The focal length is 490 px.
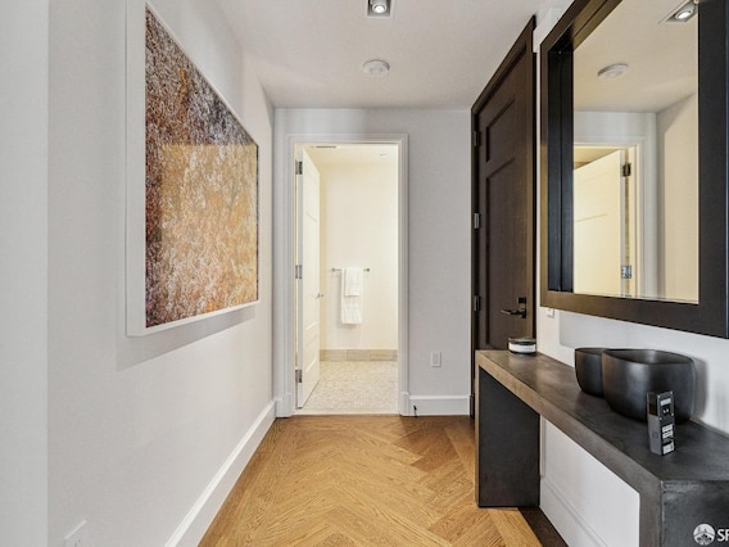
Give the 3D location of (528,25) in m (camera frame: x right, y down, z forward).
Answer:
(0.78, -1.18, 2.32)

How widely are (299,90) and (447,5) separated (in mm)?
1284

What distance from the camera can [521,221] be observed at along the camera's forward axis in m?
2.48

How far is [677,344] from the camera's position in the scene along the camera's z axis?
1.29 meters

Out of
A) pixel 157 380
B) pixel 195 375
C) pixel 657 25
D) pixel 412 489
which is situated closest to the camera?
pixel 657 25

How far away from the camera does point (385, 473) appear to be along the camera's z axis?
2.57 meters

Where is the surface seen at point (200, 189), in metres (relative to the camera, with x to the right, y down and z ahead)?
(-0.61, -0.31, 1.84)

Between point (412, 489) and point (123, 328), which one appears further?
point (412, 489)

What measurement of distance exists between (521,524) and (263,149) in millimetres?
2530

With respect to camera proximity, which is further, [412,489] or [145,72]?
[412,489]

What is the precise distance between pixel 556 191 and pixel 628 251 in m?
0.51

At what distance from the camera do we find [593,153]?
167 centimetres

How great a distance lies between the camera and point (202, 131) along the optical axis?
1.86m

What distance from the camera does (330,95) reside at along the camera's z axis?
3288 mm

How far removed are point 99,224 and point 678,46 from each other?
1.51m

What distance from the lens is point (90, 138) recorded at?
117cm

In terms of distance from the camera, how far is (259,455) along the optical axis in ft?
9.29

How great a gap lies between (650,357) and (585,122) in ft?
2.82

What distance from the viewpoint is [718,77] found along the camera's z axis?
1.08 m

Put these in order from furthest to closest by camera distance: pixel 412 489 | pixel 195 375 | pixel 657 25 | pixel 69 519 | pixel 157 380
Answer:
pixel 412 489, pixel 195 375, pixel 157 380, pixel 657 25, pixel 69 519

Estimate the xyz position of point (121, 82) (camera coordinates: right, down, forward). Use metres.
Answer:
(-0.64, -0.50, 1.30)

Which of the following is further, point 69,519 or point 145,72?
point 145,72

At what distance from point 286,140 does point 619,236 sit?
8.48ft
